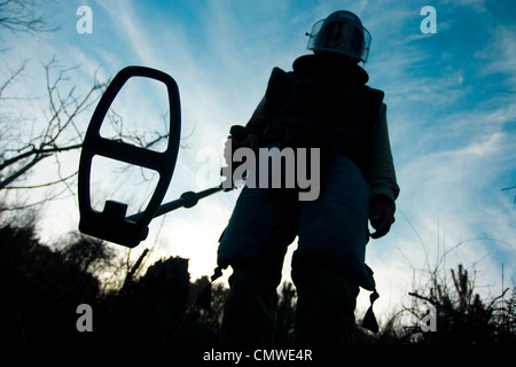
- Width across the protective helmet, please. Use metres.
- Roughly 0.27m.
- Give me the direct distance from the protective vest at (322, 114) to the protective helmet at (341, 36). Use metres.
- ~0.53m
